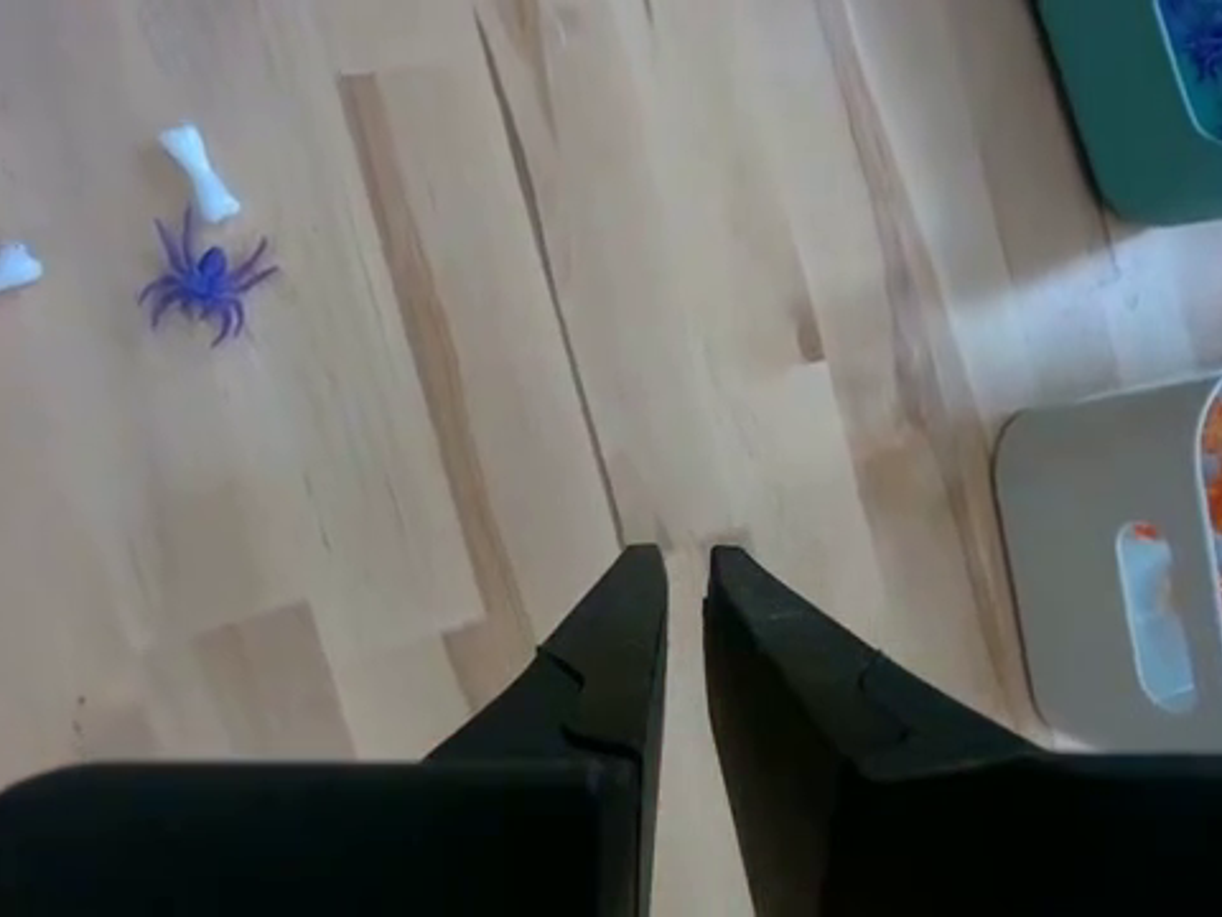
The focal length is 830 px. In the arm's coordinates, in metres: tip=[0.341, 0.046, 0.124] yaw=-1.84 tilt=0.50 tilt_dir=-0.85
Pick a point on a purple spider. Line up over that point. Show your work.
Purple spider: pixel (204, 273)
Spot straight below the gripper: (525, 542)
Error right in the picture ≈ -0.084 m
Error up in the picture ≈ 0.070 m
Picture right, in the arm's axes = (cos(yaw), sin(yaw)) = (cos(-1.84), sin(-1.84)) = (-0.266, -0.964)
Picture up, in the arm's axes = (-sin(yaw), cos(yaw)) = (0.964, -0.266)
Move = error right × picture right + error up × picture up = -0.084 × (-0.266, -0.964) + 0.070 × (0.964, -0.266) = (0.090, 0.062) m
Goal = tip + move = (0.341, 0.046) + (0.090, 0.062) = (0.431, 0.108) m
Distance to move = √(0.090² + 0.062²) = 0.109 m
Lined up to begin with (within 0.02 m)? 0.109 ≥ 0.02, so no
